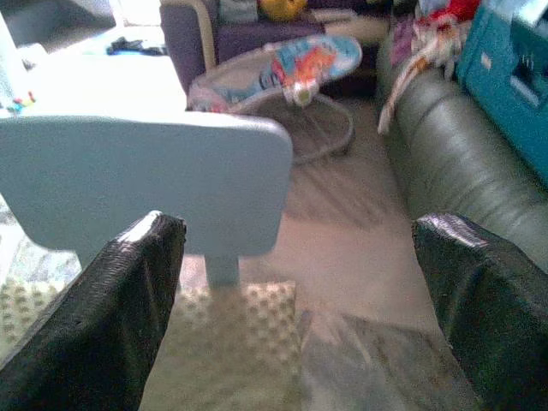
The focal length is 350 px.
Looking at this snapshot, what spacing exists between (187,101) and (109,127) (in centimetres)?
101.8

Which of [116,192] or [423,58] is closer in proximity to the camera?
[116,192]

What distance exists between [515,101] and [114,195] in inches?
29.30

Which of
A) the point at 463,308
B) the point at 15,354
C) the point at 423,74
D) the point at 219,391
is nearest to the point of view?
the point at 15,354

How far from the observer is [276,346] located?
0.44m

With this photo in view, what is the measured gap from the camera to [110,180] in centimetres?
42.0

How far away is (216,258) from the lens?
49.0 cm

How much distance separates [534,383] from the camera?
6.2 cm

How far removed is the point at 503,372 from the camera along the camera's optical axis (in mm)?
68

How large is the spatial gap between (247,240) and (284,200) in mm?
79

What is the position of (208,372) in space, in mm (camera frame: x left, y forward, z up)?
(78, 410, -200)

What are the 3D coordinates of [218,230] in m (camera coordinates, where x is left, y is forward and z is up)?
(0.073, 0.457, -0.036)

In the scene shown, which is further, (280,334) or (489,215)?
(489,215)

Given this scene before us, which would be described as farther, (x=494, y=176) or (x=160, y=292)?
(x=494, y=176)

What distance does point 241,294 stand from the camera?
0.49 meters

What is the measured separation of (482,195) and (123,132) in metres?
0.63

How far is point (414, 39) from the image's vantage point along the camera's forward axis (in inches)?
43.48

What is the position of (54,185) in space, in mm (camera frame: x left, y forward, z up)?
(269, 425, 21)

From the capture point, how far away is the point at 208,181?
41.8cm

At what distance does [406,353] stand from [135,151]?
78.8 centimetres

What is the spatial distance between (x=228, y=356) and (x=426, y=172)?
68.0 centimetres

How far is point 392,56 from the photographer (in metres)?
1.17

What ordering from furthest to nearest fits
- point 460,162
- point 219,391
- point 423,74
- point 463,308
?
point 423,74, point 460,162, point 219,391, point 463,308
